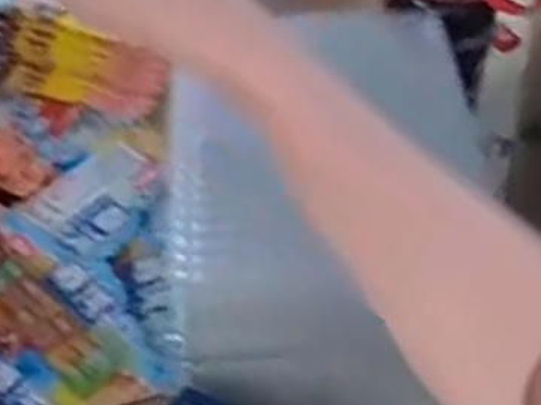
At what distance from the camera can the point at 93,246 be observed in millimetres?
601

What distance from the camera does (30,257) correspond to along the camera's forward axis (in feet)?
1.955

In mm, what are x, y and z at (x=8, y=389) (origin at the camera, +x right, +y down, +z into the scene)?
(-139, 99, 537)

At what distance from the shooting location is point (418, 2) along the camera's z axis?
57.9 centimetres

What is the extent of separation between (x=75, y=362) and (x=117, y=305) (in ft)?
0.157

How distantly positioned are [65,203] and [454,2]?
0.869ft

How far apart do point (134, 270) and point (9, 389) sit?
0.106 metres

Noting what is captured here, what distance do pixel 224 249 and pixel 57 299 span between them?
15.7 centimetres

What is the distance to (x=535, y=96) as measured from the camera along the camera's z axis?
2.216 feet

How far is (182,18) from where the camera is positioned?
0.380 m

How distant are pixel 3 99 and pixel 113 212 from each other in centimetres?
9.4

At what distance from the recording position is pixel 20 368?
546 millimetres

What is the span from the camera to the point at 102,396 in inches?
21.09

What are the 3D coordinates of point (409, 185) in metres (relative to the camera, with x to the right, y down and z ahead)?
(0.051, -0.006, 0.374)

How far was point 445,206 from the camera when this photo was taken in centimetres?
37.3

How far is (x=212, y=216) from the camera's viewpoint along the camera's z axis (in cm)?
47.1

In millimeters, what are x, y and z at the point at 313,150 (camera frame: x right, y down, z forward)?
(16, -19, 380)
